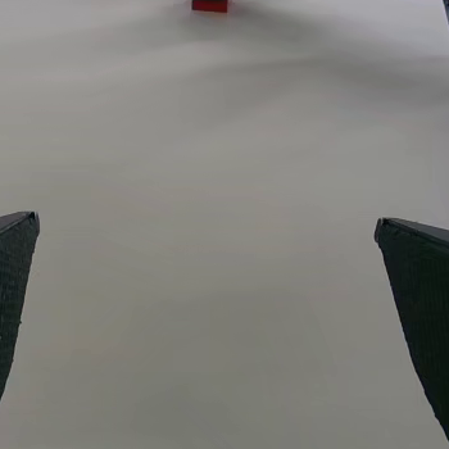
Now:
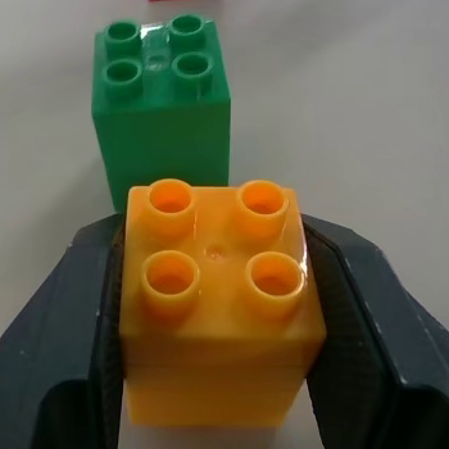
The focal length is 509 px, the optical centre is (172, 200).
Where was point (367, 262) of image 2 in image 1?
on the gripper
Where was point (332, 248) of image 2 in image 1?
on the gripper
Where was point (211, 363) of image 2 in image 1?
on the gripper
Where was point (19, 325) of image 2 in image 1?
on the gripper
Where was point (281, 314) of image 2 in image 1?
out of view
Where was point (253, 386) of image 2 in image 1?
on the gripper
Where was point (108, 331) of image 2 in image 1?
on the gripper
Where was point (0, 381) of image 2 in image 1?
on the gripper
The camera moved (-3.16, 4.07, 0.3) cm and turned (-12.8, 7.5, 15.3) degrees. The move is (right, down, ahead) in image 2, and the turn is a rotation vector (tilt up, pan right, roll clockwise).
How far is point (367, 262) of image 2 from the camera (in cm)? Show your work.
In image 1: it moves with the camera, so can't triangulate
Depth ≈ 7.6 cm
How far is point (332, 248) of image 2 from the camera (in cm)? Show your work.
In image 1: it moves with the camera, so can't triangulate
Depth ≈ 8.1 cm
